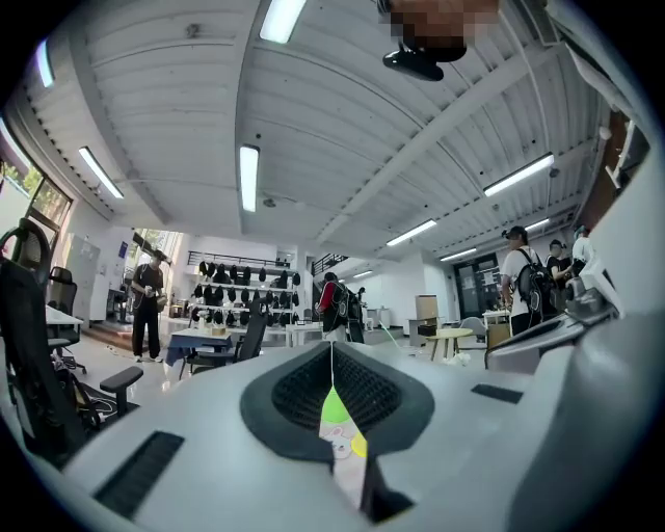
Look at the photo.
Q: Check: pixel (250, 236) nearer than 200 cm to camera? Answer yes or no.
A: No
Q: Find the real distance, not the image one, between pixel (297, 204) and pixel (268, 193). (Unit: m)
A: Roughly 0.591 m in a straight line.
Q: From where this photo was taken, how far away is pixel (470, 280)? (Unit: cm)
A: 423.0 cm.
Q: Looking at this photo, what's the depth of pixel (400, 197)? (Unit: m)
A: 2.559 m, roughly.
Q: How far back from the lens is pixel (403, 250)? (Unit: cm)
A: Looks like 488.6 cm.
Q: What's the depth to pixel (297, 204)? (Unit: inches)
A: Roughly 92.4 in.
